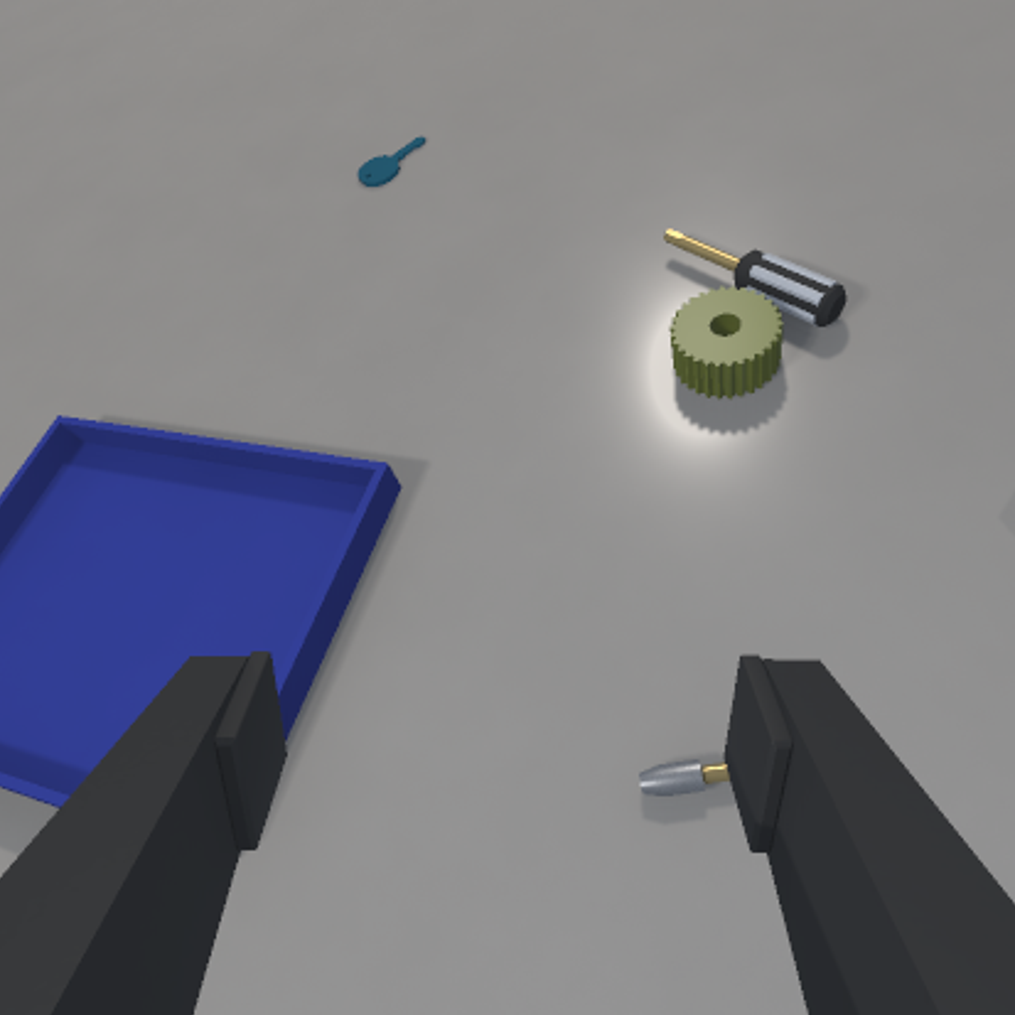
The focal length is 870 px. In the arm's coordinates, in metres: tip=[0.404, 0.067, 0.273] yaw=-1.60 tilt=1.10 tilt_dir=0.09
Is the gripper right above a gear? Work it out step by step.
Gear: at (726, 357)
Where the gripper would land if lowered straight down: (663, 958)
Error right in the image ~ 0.048 m
Error up in the image ~ 0.231 m
Image right, in the arm's axes = (cos(yaw), sin(yaw)) = (cos(-1.60), sin(-1.60)) = (-0.029, -1.000)
Image up, in the arm's axes = (-sin(yaw), cos(yaw)) = (1.000, -0.029)
Move = error right * image right + error up * image up = 0.048 * (-0.029, -1.000) + 0.231 * (1.000, -0.029) = (0.230, -0.055) m
New position = tip + move = (0.404, 0.067) + (0.230, -0.055) = (0.634, 0.012) m
Length of the move = sqrt(0.230**2 + (-0.055)**2) = 0.236 m
Lined up (within 0.02 m)? 0.236 >= 0.02, so no
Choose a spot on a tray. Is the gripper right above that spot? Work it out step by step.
Tray: at (121, 598)
Where the gripper would land if lowered straight down: (663, 958)
Error right in the image ~ -0.236 m
Error up in the image ~ 0.153 m
Image right, in the arm's axes = (cos(yaw), sin(yaw)) = (cos(-1.60), sin(-1.60)) = (-0.029, -1.000)
Image up, in the arm's axes = (-sin(yaw), cos(yaw)) = (1.000, -0.029)
Move = error right * image right + error up * image up = -0.236 * (-0.029, -1.000) + 0.153 * (1.000, -0.029) = (0.160, 0.232) m
New position = tip + move = (0.404, 0.067) + (0.160, 0.232) = (0.564, 0.299) m
Length of the move = sqrt(0.160**2 + 0.232**2) = 0.282 m
Lined up (within 0.02 m)? 0.282 >= 0.02, so no
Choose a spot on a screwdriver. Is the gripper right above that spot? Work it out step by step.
Screwdriver: at (775, 281)
Where the gripper would land if lowered straight down: (663, 958)
Error right in the image ~ 0.076 m
Error up in the image ~ 0.276 m
Image right, in the arm's axes = (cos(yaw), sin(yaw)) = (cos(-1.60), sin(-1.60)) = (-0.029, -1.000)
Image up, in the arm's axes = (-sin(yaw), cos(yaw)) = (1.000, -0.029)
Move = error right * image right + error up * image up = 0.076 * (-0.029, -1.000) + 0.276 * (1.000, -0.029) = (0.274, -0.084) m
New position = tip + move = (0.404, 0.067) + (0.274, -0.084) = (0.678, -0.017) m
Length of the move = sqrt(0.274**2 + (-0.084)**2) = 0.287 m
Lined up (within 0.02 m)? 0.287 >= 0.02, so no
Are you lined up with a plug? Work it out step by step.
Plug: at (681, 777)
Where the gripper would land if lowered straight down: (663, 958)
Error right in the image ~ 0.011 m
Error up in the image ~ 0.054 m
Image right, in the arm's axes = (cos(yaw), sin(yaw)) = (cos(-1.60), sin(-1.60)) = (-0.029, -1.000)
Image up, in the arm's axes = (-sin(yaw), cos(yaw)) = (1.000, -0.029)
Move = error right * image right + error up * image up = 0.011 * (-0.029, -1.000) + 0.054 * (1.000, -0.029) = (0.054, -0.013) m
New position = tip + move = (0.404, 0.067) + (0.054, -0.013) = (0.458, 0.054) m
Length of the move = sqrt(0.054**2 + (-0.013)**2) = 0.056 m
Lined up (within 0.02 m)? 0.056 >= 0.02, so no
